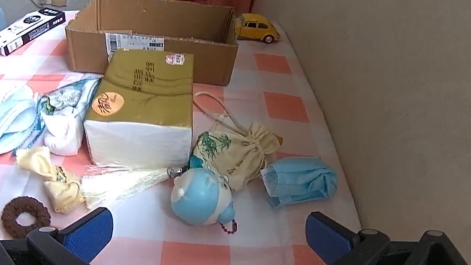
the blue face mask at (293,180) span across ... 4.3 cm
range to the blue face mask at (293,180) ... 26.0 cm
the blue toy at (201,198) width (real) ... 4.8 cm
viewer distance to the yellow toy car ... 51.0 cm
